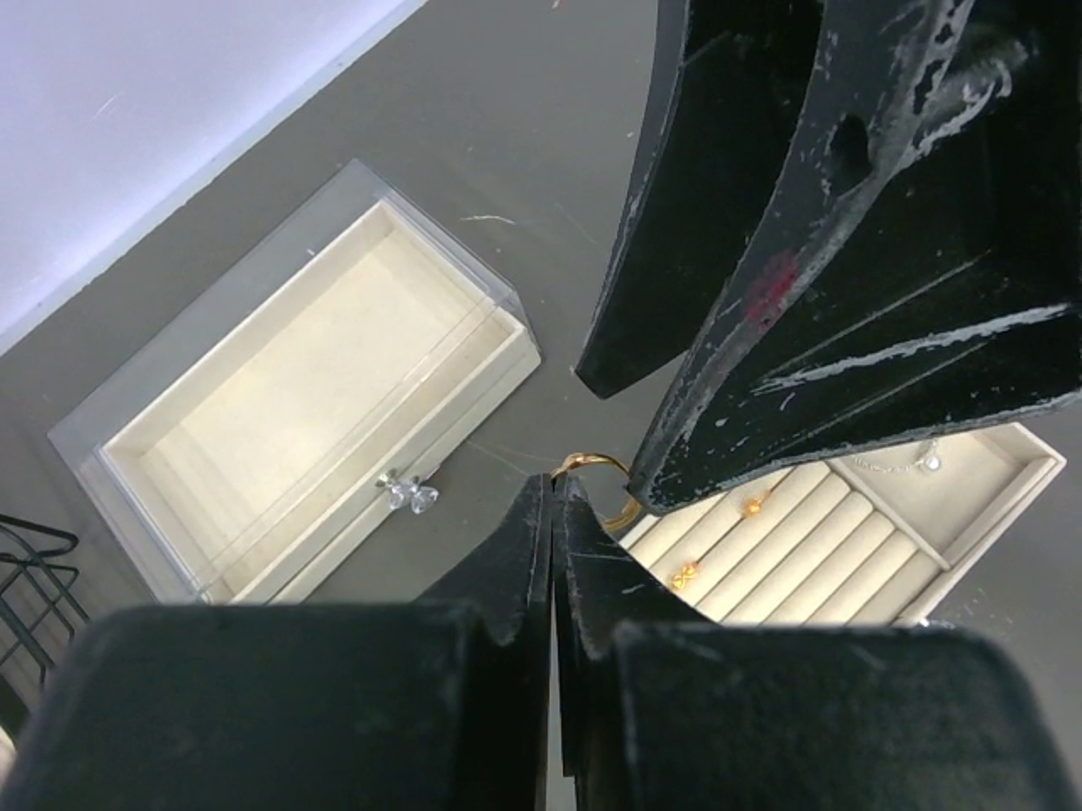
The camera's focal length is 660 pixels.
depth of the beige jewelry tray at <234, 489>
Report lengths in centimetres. approx. 39.3 cm
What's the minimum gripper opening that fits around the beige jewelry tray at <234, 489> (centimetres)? approx. 15.3 cm
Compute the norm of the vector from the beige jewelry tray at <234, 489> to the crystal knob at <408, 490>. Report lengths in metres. approx. 0.112 m
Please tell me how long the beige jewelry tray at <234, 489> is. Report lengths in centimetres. approx. 23.5 cm
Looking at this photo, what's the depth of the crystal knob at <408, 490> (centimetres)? approx. 37.0 cm
